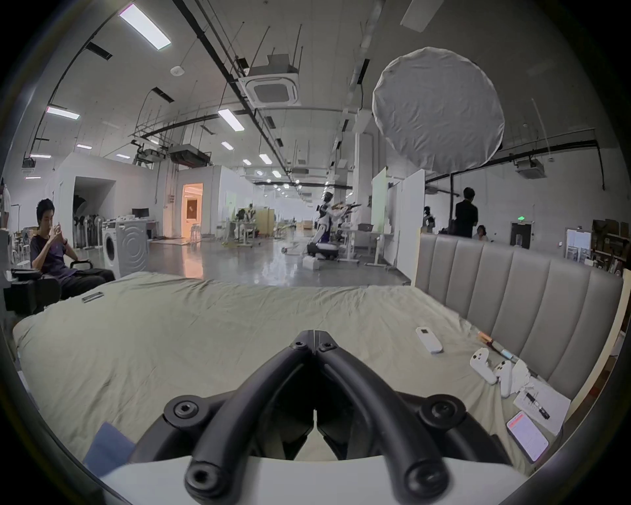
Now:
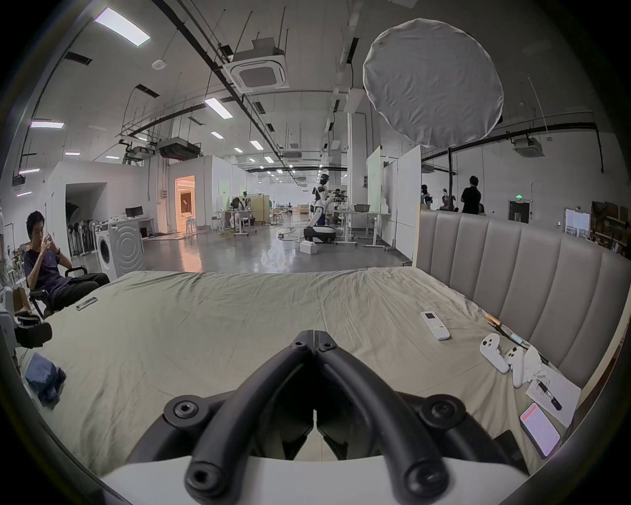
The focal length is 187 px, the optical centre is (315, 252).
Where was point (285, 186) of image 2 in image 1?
[291, 201]
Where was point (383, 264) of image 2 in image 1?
[383, 283]
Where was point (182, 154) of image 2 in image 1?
[192, 161]
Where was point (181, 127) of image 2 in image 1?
[193, 135]
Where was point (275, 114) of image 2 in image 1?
[285, 130]
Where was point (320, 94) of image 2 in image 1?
[329, 113]
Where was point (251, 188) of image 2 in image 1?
[257, 201]
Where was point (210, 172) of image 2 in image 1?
[218, 181]
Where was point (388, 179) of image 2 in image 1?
[392, 200]
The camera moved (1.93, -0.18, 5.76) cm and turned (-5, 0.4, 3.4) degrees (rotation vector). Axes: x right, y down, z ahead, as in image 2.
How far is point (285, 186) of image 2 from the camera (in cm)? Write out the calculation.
Match in image 1: (291, 201)
Lens distortion: small
Corrected for the turn = (291, 201) rotated by (5, -0.4, -3.4) degrees = (285, 185)
Shift in y = 185 − 186 = -1 px, too small to triangulate
Depth ≈ 692.2 cm
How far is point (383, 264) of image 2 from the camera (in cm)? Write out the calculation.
Match in image 1: (383, 283)
Lens distortion: small
Corrected for the turn = (383, 283) rotated by (5, -0.4, -3.4) degrees = (382, 262)
Shift in y = 262 − 264 = -2 px, too small to triangulate
Depth ≈ 271.4 cm
